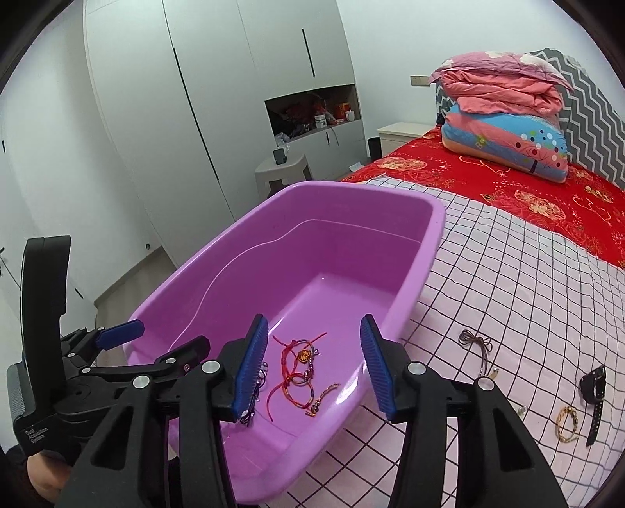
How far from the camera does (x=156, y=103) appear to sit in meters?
0.902

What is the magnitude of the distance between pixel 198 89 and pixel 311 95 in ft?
4.191

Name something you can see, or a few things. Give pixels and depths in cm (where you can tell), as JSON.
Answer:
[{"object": "red bedspread", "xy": [527, 187]}, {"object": "white checked cloth", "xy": [527, 293]}, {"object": "small gold chain", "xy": [324, 396]}, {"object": "gold bracelet", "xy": [566, 424]}, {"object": "brown cord", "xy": [478, 346]}, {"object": "gold charm", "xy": [304, 355], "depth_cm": 34.0}]

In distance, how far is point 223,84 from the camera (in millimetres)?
1102

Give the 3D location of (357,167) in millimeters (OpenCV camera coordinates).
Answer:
(423, -981, 2205)

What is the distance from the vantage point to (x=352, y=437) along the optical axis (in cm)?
24.3

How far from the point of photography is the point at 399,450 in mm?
216

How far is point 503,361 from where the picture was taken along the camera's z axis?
257 mm

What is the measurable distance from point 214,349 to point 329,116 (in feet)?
7.216

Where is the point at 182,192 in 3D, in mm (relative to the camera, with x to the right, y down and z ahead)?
(-815, -458, 1275)

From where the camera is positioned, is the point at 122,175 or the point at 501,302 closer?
the point at 501,302

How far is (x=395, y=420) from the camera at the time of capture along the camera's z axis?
0.225 feet

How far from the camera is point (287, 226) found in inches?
15.17

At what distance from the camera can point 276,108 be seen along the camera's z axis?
1.733m

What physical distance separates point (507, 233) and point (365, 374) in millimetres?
564

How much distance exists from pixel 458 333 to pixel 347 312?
18.7 cm

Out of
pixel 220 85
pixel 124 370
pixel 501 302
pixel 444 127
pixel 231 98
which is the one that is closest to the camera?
pixel 124 370

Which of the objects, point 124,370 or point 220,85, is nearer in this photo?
point 124,370
